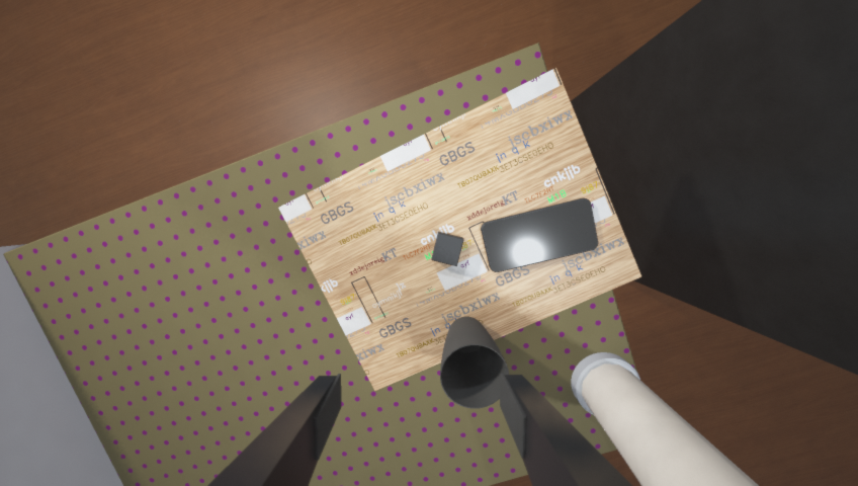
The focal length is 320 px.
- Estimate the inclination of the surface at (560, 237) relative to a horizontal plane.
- 0 degrees
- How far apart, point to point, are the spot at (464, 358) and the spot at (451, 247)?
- 0.16 m
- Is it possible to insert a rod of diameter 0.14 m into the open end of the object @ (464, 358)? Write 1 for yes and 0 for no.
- 0
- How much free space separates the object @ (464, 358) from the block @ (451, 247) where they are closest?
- 0.07 m
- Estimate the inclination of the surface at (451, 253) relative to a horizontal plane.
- 0 degrees
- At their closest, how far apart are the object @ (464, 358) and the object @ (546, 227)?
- 0.07 m
